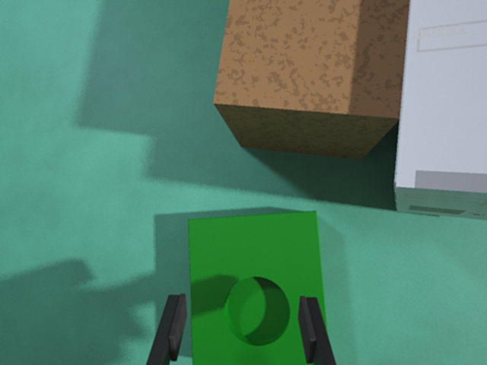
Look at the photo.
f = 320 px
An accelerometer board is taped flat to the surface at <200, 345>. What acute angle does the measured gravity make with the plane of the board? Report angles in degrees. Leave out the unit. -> 90
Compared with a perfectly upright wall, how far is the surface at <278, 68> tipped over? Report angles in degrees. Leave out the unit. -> 90
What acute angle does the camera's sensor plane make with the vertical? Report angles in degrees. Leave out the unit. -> 78
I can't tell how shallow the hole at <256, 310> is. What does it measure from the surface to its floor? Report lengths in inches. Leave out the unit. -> 0.3
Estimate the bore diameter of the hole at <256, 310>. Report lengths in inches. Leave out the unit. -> 1.2
